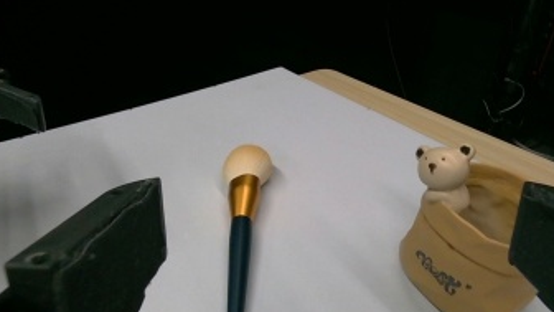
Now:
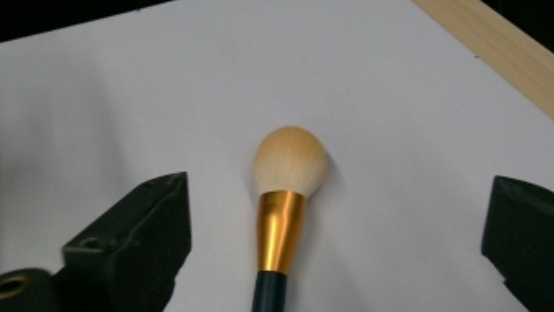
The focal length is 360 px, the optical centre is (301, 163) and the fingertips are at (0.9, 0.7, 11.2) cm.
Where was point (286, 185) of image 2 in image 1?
[246, 171]
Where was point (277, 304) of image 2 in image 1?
[246, 233]
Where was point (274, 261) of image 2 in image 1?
[243, 210]
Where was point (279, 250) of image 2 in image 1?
[245, 203]
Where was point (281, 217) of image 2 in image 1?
[244, 186]
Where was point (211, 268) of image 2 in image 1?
[198, 232]
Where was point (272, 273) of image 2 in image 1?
[242, 217]
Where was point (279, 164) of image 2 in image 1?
[240, 160]
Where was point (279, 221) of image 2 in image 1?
[244, 189]
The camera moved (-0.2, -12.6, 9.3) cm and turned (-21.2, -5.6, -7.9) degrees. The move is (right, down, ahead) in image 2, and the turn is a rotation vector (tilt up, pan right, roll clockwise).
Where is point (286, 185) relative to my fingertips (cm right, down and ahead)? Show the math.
Match in image 1: (246, 171)
Lens distortion: small
With the camera's turn undone = (246, 171) rotated by (21.2, 5.6, 7.9) degrees = (288, 28)
Shift in y = 28 - 185 = -157 px
Pixels from centre = 28 - 163 = -135 px
Depth = (focal length × move down - pixels from centre × move ahead) / shift = (360 × (-12.6) - (-135) × 9.3) / (-157) = (-4536 - (-1255.5)) / (-157) = -3280.5 / (-157) = 20.9 cm
Right of the camera = (x - centre x) × depth / focal length = (286 - 301) × 20.9 / 360 = -0.9 cm
Down from the camera = (y - centre y) × depth / focal length = (185 - 163) × 20.9 / 360 = 1.3 cm
Offset = (right, down, depth) - fingertips = (-0.9, 1.3, 20.9) - (0.9, 0.7, 11.2) = (-1.8, 0.6, 9.7) cm
Between the fingers? no
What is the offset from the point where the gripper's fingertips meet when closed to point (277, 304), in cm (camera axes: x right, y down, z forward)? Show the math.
Match in image 1: (246, 233)
Lens distortion: small
With the camera's turn undone = (246, 233) rotated by (21.2, 5.6, 7.9) degrees = (282, 93)
Shift in y = 93 - 304 = -211 px
Pixels from centre = 93 - 163 = -70 px
Depth = (focal length × move down - pixels from centre × move ahead) / shift = (360 × (-12.6) - (-70) × 9.3) / (-211) = (-4536 - (-651)) / (-211) = -3885 / (-211) = 18.4 cm
Right of the camera = (x - centre x) × depth / focal length = (277 - 301) × 18.4 / 360 = -1.2 cm
Down from the camera = (y - centre y) × depth / focal length = (304 - 163) × 18.4 / 360 = 7.2 cm
Offset = (right, down, depth) - fingertips = (-1.2, 7.2, 18.4) - (0.9, 0.7, 11.2) = (-2.1, 6.5, 7.2) cm
Between the fingers? no
